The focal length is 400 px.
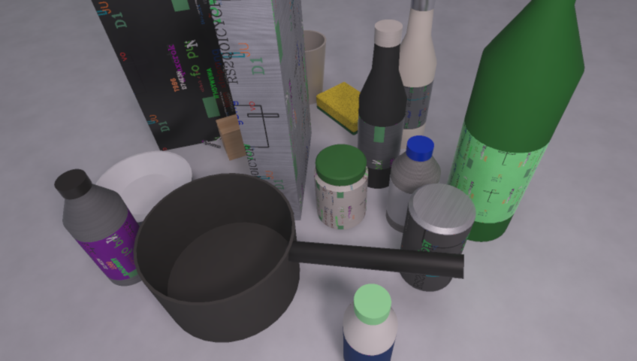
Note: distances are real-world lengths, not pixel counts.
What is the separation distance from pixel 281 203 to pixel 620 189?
47.3 cm

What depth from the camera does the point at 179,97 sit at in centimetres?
60.0

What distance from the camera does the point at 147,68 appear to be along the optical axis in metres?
0.556

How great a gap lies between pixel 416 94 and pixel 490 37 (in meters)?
0.421

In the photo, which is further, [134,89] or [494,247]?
[134,89]

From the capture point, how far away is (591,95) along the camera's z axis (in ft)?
2.316

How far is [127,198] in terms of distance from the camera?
23.17 inches

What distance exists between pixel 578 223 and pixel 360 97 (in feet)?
1.080

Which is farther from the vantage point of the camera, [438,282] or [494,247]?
[494,247]

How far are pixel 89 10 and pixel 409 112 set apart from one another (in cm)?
94.5

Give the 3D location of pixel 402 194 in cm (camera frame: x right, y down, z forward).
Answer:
(10.0, 1.7, 47.7)

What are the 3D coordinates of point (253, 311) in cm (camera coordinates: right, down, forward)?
(-6.6, 13.3, 40.6)

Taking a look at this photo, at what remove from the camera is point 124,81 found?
0.814 metres

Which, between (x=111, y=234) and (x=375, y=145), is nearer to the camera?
(x=111, y=234)

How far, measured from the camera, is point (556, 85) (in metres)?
0.342

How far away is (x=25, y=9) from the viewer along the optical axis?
3.568 feet

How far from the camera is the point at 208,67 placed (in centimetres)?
57.8
